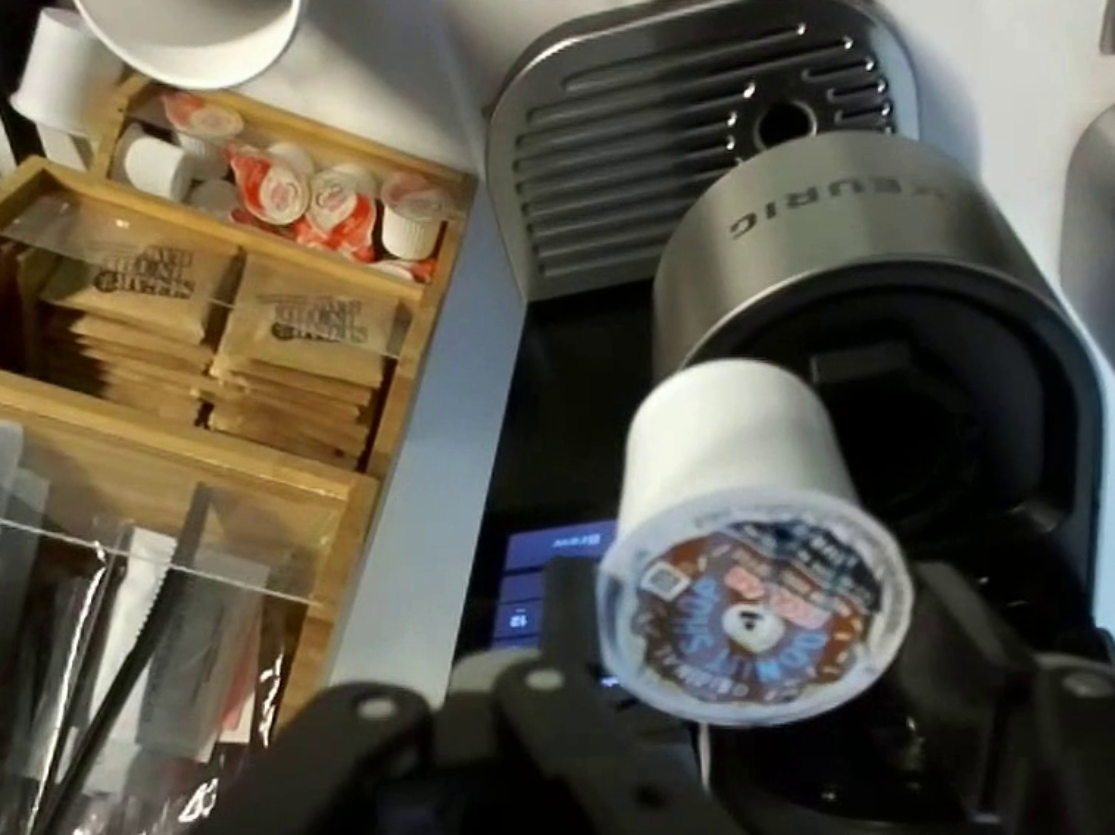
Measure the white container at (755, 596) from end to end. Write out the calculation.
Physical size ≈ 5.7 cm
Endpoints: (726, 724), (800, 381)
Size in pixels = √((800 − 726)² + (724 − 381)²) = 351 px
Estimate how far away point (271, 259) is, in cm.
43.3
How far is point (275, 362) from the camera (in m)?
0.410
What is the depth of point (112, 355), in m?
0.420
